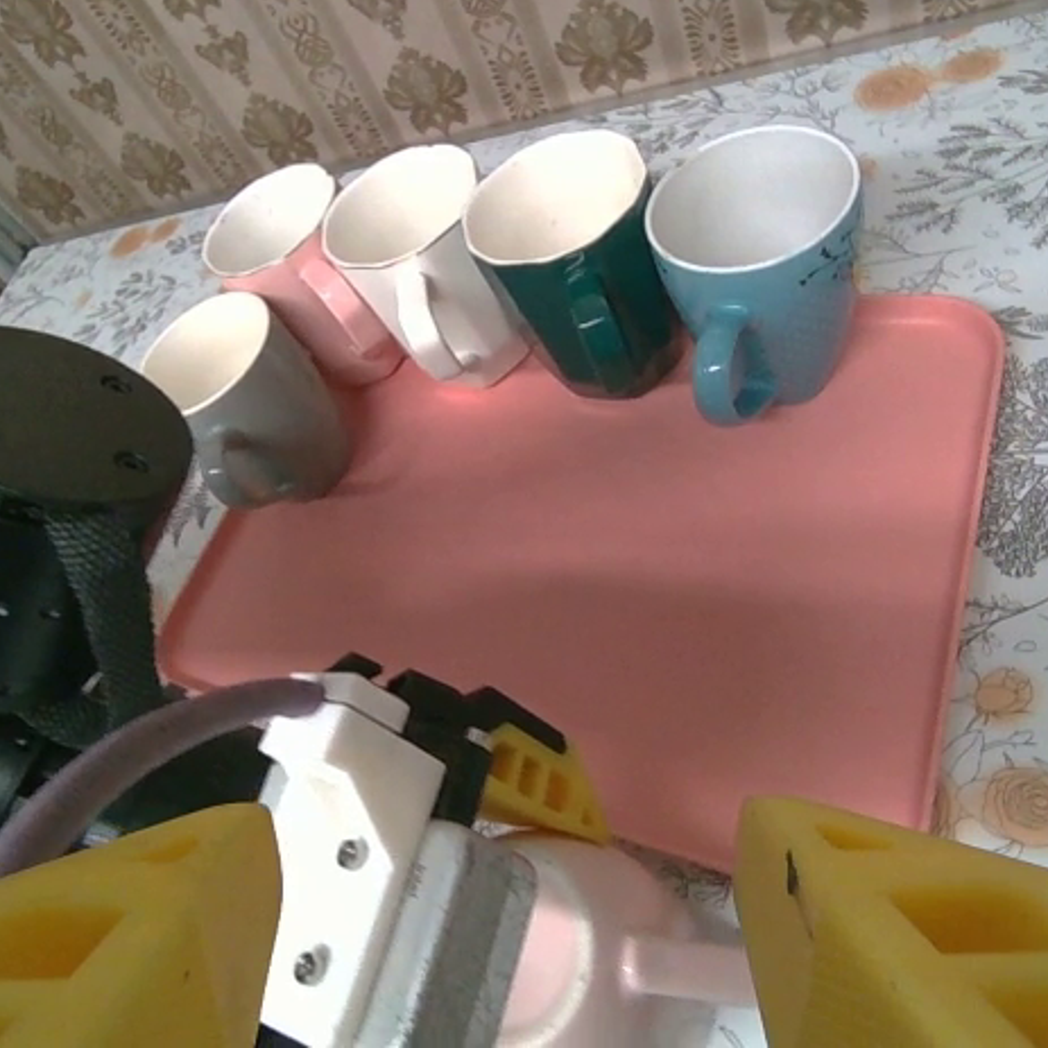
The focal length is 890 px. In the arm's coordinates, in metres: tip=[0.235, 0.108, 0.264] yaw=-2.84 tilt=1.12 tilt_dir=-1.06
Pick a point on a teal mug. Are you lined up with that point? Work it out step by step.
Teal mug: pixel (752, 227)
Going straight down, the gripper lands at: (811, 1046)
Offset right in the image ≈ 0.049 m (as if seen from straight overhead; perspective puts the point's pixel left of the landing spot)
Offset up in the image ≈ 0.297 m
Image right, in the arm's axes = (cos(yaw), sin(yaw)) = (cos(-2.84), sin(-2.84)) = (-0.955, -0.297)
Image up, in the arm's axes = (-sin(yaw), cos(yaw)) = (0.297, -0.955)
Move = offset right · image right + offset up · image up = 0.049 · (-0.955, -0.297) + 0.297 · (0.297, -0.955) = (0.041, -0.298) m
New position = tip + move = (0.235, 0.108) + (0.041, -0.298) = (0.276, -0.190) m
Distance to move = √(0.041² + (-0.298)²) = 0.301 m
Lined up (within 0.02 m)? 0.301 ≥ 0.02, so no
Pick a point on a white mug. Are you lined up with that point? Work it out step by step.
White mug: pixel (394, 222)
Going straight down, the gripper lands at: (811, 1046)
Offset right in the image ≈ -0.115 m
Offset up in the image ≈ 0.358 m
Image right, in the arm's axes = (cos(yaw), sin(yaw)) = (cos(-2.84), sin(-2.84)) = (-0.955, -0.297)
Image up, in the arm's axes = (-sin(yaw), cos(yaw)) = (0.297, -0.955)
Move = offset right · image right + offset up · image up = -0.115 · (-0.955, -0.297) + 0.358 · (0.297, -0.955) = (0.216, -0.308) m
New position = tip + move = (0.235, 0.108) + (0.216, -0.308) = (0.451, -0.200) m
Distance to move = √(0.216² + (-0.308)²) = 0.376 m
Lined up (within 0.02 m)? 0.376 ≥ 0.02, so no
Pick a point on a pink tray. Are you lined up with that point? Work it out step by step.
Pink tray: pixel (727, 605)
Going straight down, the gripper lands at: (811, 1046)
Offset right in the image ≈ 0.000 m
Offset up in the image ≈ 0.159 m
Image right, in the arm's axes = (cos(yaw), sin(yaw)) = (cos(-2.84), sin(-2.84)) = (-0.955, -0.297)
Image up, in the arm's axes = (-sin(yaw), cos(yaw)) = (0.297, -0.955)
Move = offset right · image right + offset up · image up = 0.000 · (-0.955, -0.297) + 0.159 · (0.297, -0.955) = (0.047, -0.152) m
New position = tip + move = (0.235, 0.108) + (0.047, -0.152) = (0.282, -0.044) m
Distance to move = √(0.047² + (-0.152)²) = 0.159 m
Lined up (within 0.02 m)? 0.159 ≥ 0.02, so no
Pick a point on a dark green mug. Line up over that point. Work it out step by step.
Dark green mug: pixel (557, 216)
Going straight down, the gripper lands at: (811, 1046)
Offset right in the image ≈ -0.033 m
Offset up in the image ≈ 0.330 m
Image right, in the arm's axes = (cos(yaw), sin(yaw)) = (cos(-2.84), sin(-2.84)) = (-0.955, -0.297)
Image up, in the arm's axes = (-sin(yaw), cos(yaw)) = (0.297, -0.955)
Move = offset right · image right + offset up · image up = -0.033 · (-0.955, -0.297) + 0.330 · (0.297, -0.955) = (0.130, -0.305) m
New position = tip + move = (0.235, 0.108) + (0.130, -0.305) = (0.365, -0.197) m
Distance to move = √(0.130² + (-0.305)²) = 0.332 m
Lined up to begin with (within 0.02 m)? 0.332 ≥ 0.02, so no
